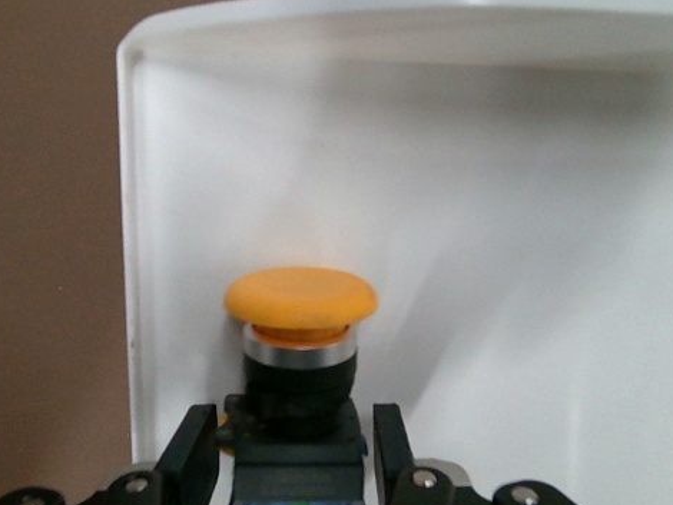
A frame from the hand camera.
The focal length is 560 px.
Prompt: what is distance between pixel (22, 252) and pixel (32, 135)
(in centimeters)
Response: About 7.4 centimeters apart.

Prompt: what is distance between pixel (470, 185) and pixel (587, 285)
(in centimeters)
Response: About 5.6 centimeters apart.

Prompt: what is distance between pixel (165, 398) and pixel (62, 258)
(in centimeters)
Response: About 21.6 centimeters apart.

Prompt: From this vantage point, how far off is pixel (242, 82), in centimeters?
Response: It's roughly 16.3 centimeters from the lens.

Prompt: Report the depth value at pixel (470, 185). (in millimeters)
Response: 179 millimeters.

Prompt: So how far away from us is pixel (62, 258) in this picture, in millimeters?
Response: It's roughly 350 millimeters from the lens.

